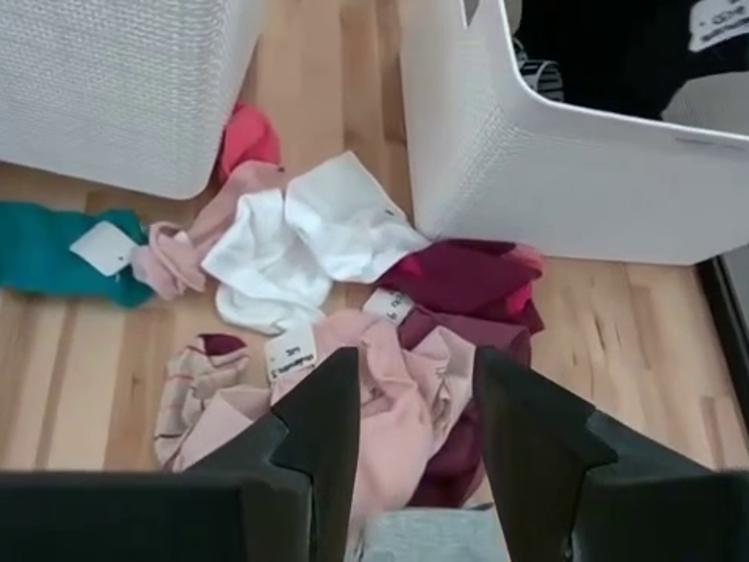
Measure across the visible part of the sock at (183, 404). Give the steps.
Actual size ≈ 9.4 cm
Edge pixels: (155, 448), (228, 335)
Size in pixels = √((228 - 155)² + (448 - 335)²) = 135 px
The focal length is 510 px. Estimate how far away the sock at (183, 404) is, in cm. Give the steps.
Depth = focal length · actual size / size in pixels = 510 · 9.4 / 135 = 35.5 cm
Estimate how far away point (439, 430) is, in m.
0.36
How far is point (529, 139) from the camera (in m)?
0.31
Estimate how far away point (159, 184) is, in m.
0.38
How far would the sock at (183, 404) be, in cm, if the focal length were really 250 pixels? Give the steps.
Depth = focal length · actual size / size in pixels = 250 · 9.4 / 135 = 17.4 cm
